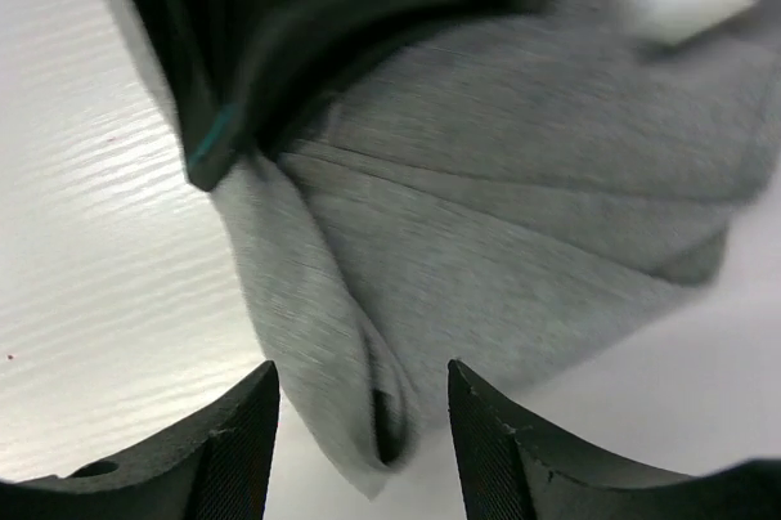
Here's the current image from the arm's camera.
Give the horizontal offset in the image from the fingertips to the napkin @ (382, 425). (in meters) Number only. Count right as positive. 0.008
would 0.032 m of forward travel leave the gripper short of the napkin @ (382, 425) no
